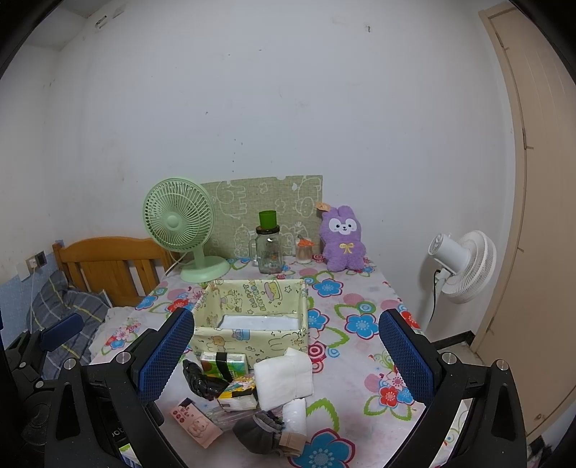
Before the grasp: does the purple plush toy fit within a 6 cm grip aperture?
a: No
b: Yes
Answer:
a
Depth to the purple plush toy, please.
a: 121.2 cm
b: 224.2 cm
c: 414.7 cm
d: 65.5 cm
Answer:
d
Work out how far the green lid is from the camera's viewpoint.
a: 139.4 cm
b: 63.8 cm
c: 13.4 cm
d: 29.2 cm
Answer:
b
